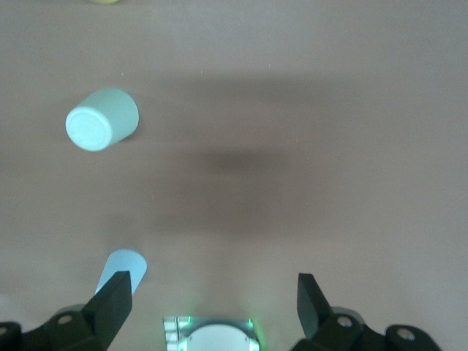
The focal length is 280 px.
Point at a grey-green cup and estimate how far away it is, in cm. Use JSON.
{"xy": [101, 119], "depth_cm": 33.4}
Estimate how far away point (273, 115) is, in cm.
41.6
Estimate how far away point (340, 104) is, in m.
0.41
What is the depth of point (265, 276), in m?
0.56
